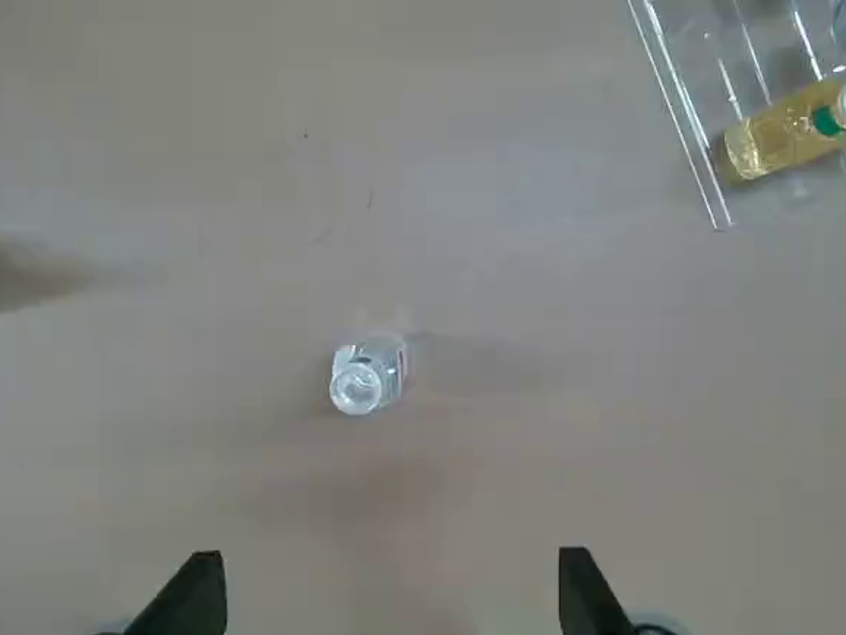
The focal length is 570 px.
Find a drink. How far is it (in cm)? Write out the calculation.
Location: (814, 123)
Endpoints: (795, 93), (821, 155)
Apparent size = sqrt((821 - 795)^2 + (155 - 93)^2) = 67 px
Real size ≈ 5.9 cm
Depth = focal length * real size / apparent size = 570 * 5.9 / 67 = 50.2 cm
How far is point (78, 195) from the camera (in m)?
0.634
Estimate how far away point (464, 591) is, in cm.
67.7
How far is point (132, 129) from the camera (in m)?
0.622
